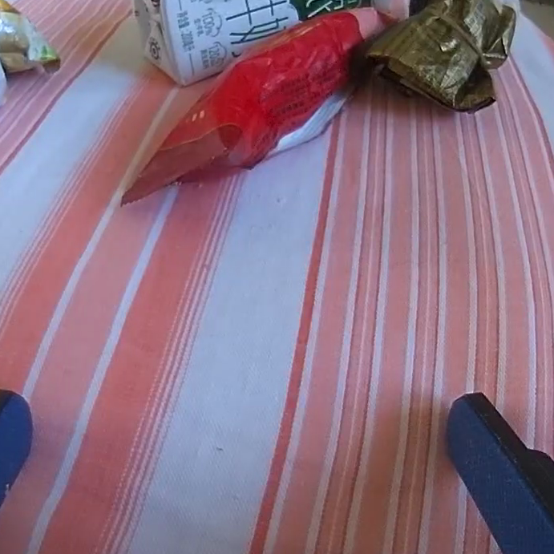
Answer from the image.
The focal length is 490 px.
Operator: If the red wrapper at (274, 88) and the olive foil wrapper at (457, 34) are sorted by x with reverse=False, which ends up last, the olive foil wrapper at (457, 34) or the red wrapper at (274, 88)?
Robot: The olive foil wrapper
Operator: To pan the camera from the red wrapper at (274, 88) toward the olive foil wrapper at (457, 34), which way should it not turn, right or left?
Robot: Left
